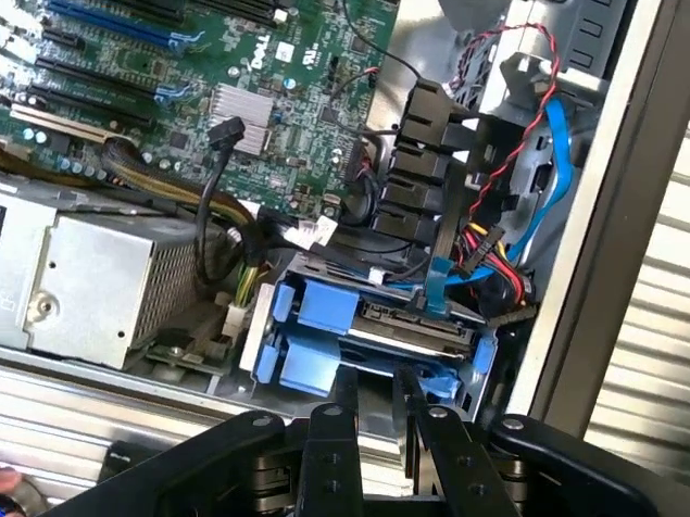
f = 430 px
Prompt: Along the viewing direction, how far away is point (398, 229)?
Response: Approximately 27.4 centimetres.

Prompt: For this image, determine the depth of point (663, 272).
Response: Somewhere near 39.4 centimetres.

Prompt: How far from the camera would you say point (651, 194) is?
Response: Close to 20.3 centimetres.

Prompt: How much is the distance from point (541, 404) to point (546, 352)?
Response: Roughly 2.6 centimetres.

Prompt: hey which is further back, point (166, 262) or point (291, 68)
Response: Point (291, 68), it's more distant.

